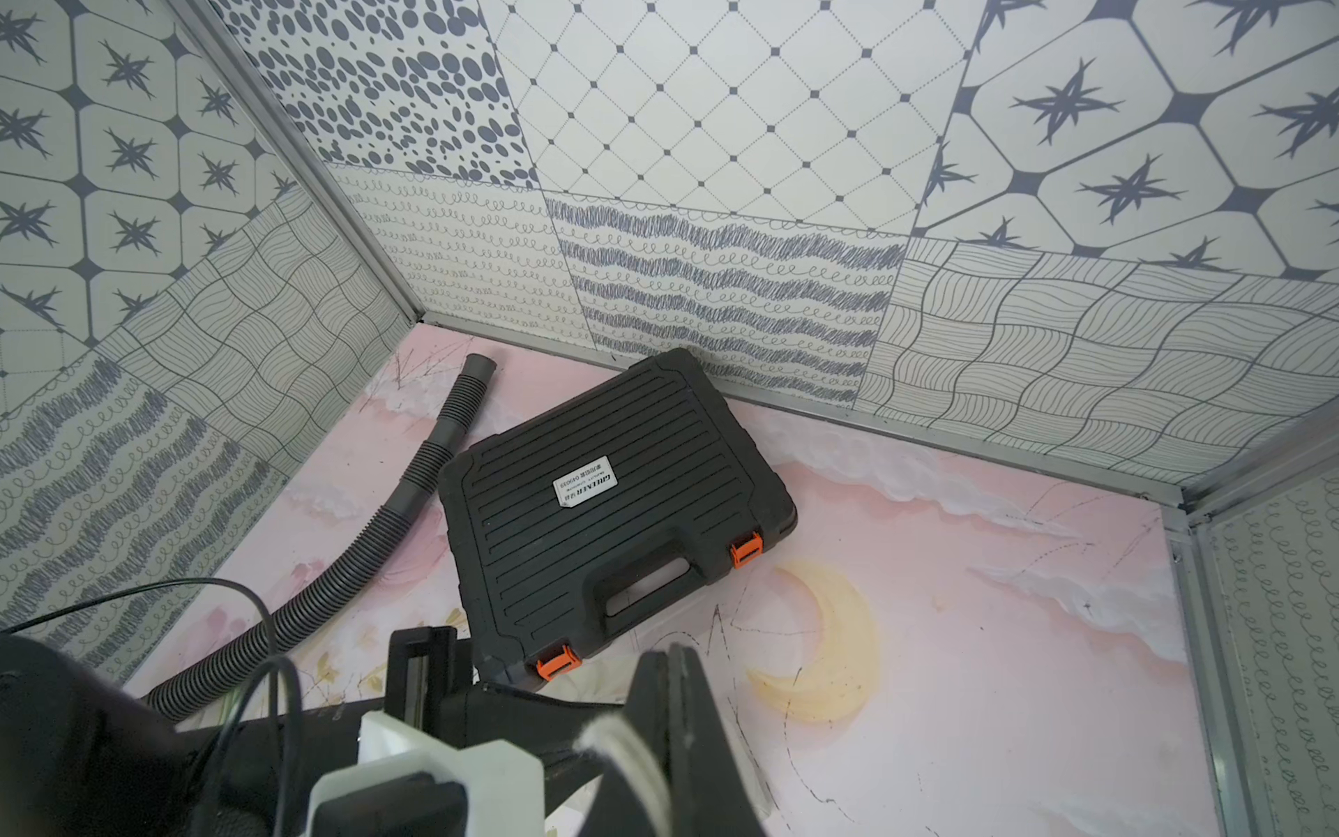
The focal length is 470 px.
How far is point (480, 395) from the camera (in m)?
0.719
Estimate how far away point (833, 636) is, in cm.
50.5
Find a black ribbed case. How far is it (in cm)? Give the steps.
Location: (608, 508)
Edge pixels: (460, 592), (742, 427)
Span in the image = sqrt((742 - 460)^2 + (592 - 427)^2) = 327 px
Physical span ≈ 35.9 cm
Depth = focal length * physical span / span in the image = 470 * 35.9 / 327 = 51.6 cm
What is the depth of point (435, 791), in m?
0.108
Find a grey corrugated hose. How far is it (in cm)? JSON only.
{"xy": [406, 501], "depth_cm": 61.9}
